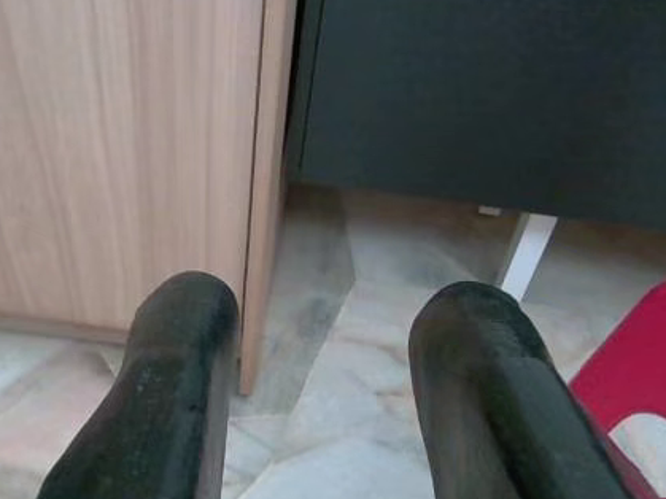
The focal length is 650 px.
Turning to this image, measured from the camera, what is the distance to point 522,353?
80 mm

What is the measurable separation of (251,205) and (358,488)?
0.349 metres

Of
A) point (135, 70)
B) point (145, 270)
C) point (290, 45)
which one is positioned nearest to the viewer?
point (135, 70)

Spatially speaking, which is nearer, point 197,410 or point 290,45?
point 197,410

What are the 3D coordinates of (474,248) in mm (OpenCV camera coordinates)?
(241, 1, 1139)

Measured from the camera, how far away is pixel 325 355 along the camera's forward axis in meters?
0.887

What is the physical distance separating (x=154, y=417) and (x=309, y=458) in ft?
2.384

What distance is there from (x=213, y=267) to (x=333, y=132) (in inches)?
8.53

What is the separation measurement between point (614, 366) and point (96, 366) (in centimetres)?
62.4

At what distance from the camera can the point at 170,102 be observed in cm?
57.0

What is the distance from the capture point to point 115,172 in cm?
61.5

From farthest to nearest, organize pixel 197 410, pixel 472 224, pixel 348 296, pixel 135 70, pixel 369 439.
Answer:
pixel 472 224 > pixel 348 296 > pixel 369 439 > pixel 135 70 > pixel 197 410

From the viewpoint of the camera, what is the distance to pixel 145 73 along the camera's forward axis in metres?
0.554

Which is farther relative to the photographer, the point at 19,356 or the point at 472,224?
the point at 472,224

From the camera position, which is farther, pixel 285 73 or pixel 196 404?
pixel 285 73

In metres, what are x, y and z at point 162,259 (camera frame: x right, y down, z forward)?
(-0.181, 0.011, 0.679)

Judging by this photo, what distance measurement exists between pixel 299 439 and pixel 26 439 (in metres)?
0.319

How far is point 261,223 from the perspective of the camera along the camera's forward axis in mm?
647

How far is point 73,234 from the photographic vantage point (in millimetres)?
662

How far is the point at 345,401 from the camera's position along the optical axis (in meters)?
0.830

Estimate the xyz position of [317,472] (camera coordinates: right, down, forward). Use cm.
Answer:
(-1.8, 26.1, 74.0)

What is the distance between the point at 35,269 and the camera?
694mm

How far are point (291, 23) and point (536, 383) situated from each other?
589 mm
